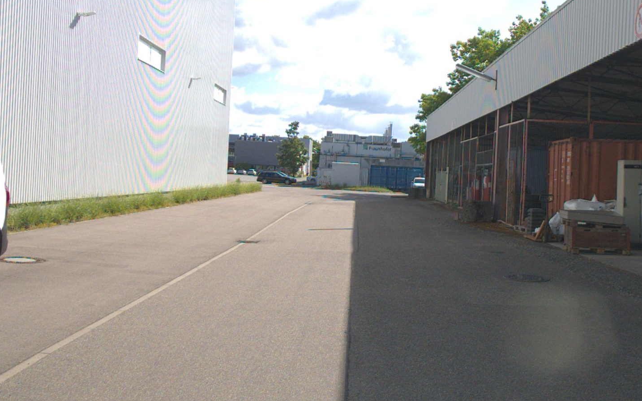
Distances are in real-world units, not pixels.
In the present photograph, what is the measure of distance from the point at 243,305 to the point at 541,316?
3.42m

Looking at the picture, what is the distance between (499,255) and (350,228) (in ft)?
24.9

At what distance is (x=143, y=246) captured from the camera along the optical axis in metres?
14.7

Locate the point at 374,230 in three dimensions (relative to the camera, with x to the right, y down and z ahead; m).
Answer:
(1.51, 0.81, 20.52)

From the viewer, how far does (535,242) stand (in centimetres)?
1734

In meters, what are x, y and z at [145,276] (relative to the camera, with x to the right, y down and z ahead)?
(-2.58, 1.06, 10.84)

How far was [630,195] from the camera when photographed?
16021 mm

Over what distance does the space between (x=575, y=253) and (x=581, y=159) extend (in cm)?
488

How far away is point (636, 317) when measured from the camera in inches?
314

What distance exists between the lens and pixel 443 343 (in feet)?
22.0

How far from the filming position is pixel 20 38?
20091mm

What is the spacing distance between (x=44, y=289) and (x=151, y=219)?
1183cm

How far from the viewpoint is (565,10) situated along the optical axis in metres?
17.2

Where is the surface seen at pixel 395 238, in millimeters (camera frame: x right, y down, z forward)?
(1846, 895, 17978)

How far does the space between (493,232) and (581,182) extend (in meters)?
2.76

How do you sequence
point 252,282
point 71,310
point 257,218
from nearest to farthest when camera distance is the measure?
point 71,310, point 252,282, point 257,218

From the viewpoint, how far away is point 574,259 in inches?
545

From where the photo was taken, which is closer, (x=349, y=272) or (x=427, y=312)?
(x=427, y=312)

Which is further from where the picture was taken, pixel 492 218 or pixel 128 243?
pixel 492 218

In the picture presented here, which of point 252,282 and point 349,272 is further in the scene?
point 349,272

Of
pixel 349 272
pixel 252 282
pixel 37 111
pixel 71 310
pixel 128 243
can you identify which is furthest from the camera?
pixel 37 111

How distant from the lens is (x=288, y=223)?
2341cm

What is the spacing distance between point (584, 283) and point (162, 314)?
241 inches
